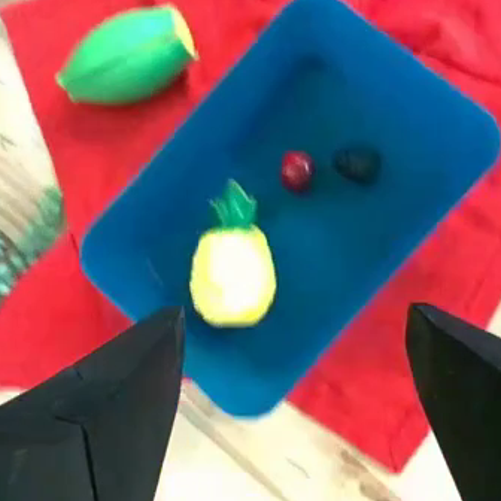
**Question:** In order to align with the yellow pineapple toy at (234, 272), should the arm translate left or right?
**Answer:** left

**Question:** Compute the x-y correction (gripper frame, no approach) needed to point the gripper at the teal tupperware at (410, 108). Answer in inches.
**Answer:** 2.9 in right; 1.2 in up

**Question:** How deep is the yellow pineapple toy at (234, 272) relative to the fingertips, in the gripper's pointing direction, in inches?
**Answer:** 5.1 in

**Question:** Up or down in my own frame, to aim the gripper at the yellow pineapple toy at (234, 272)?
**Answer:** down

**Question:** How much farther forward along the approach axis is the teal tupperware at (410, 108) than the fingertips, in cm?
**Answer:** 17.7 cm

